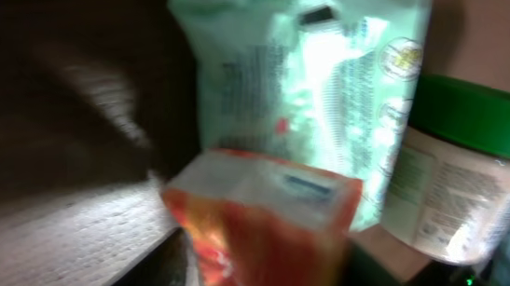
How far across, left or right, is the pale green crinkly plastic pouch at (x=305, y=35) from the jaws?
0.6 in right, approximately.
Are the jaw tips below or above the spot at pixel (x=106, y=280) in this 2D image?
The jaw tips appear above the spot at pixel (x=106, y=280) in the 2D image.
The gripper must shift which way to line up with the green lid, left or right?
Right, as far as I can tell.
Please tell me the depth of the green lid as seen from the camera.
I'd say 5.0 in.
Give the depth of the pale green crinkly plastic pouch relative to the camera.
It's 3.3 in away.
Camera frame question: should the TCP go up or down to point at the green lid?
Go up to aim at the green lid.
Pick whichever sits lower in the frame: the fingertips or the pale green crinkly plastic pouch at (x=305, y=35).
In the frame, the fingertips appear lower than the pale green crinkly plastic pouch at (x=305, y=35).
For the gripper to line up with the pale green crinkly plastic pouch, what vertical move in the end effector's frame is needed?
The pale green crinkly plastic pouch is 2.4 in up.
